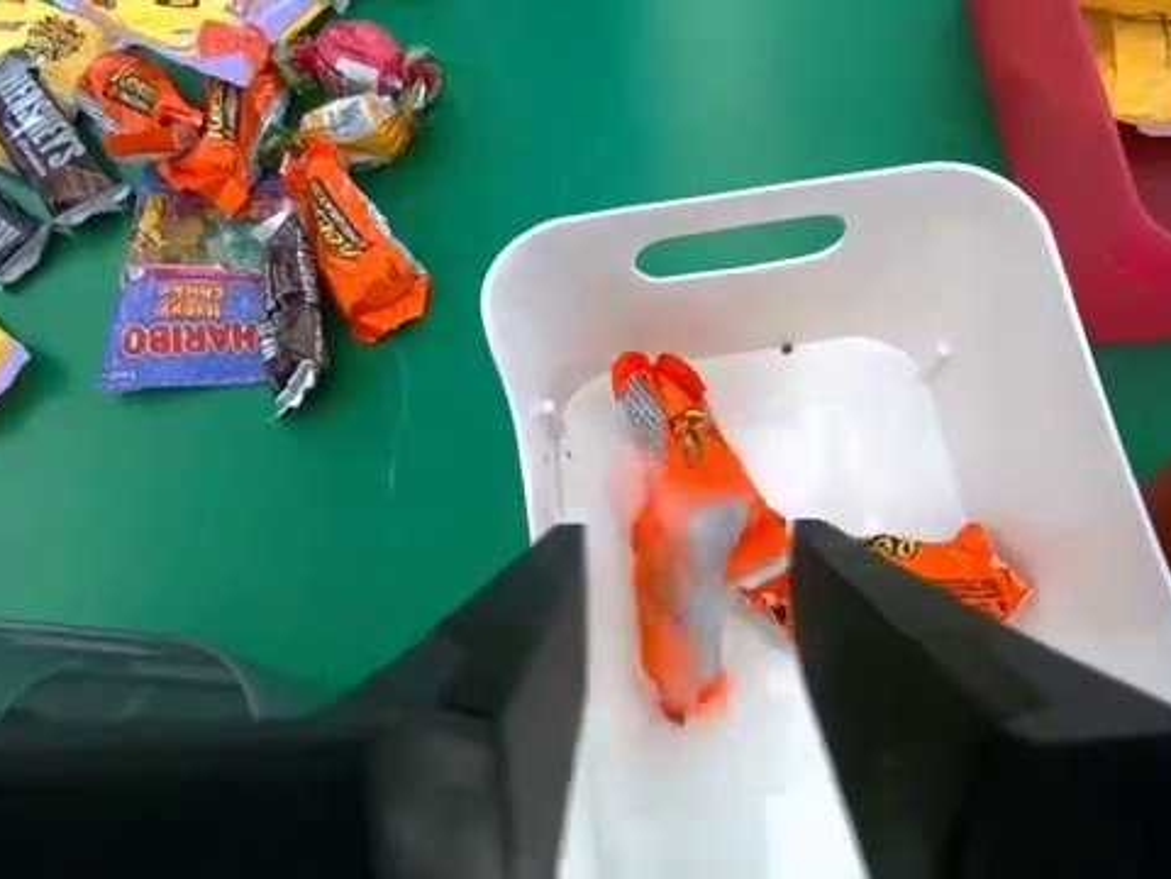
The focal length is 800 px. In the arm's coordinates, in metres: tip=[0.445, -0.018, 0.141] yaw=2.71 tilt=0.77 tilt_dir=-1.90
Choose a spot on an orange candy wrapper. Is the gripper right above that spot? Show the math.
Orange candy wrapper: pixel (379, 282)
Going straight down, the gripper lands at: (686, 678)
Offset right in the image ≈ -0.100 m
Offset up in the image ≈ 0.130 m
Image right, in the arm's axes = (cos(yaw), sin(yaw)) = (cos(2.71), sin(2.71)) = (-0.908, 0.418)
Image up, in the arm's axes = (-sin(yaw), cos(yaw)) = (-0.418, -0.908)
Move = offset right × image right + offset up × image up = -0.100 × (-0.908, 0.418) + 0.130 × (-0.418, -0.908) = (0.036, -0.160) m
Target = tip + move = (0.445, -0.018) + (0.036, -0.160) = (0.481, -0.178) m
Distance to move = √(0.036² + (-0.160)²) = 0.164 m
Lined up (within 0.02 m)? 0.164 ≥ 0.02, so no
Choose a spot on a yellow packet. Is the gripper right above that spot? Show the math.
Yellow packet: pixel (64, 40)
Going straight down, the gripper lands at: (686, 678)
Offset right in the image ≈ -0.257 m
Offset up in the image ≈ 0.265 m
Image right, in the arm's axes = (cos(yaw), sin(yaw)) = (cos(2.71), sin(2.71)) = (-0.908, 0.418)
Image up, in the arm's axes = (-sin(yaw), cos(yaw)) = (-0.418, -0.908)
Move = offset right × image right + offset up × image up = -0.257 × (-0.908, 0.418) + 0.265 × (-0.418, -0.908) = (0.123, -0.348) m
Target = tip + move = (0.445, -0.018) + (0.123, -0.348) = (0.568, -0.366) m
Distance to move = √(0.123² + (-0.348)²) = 0.369 m
Lined up (within 0.02 m)? 0.369 ≥ 0.02, so no
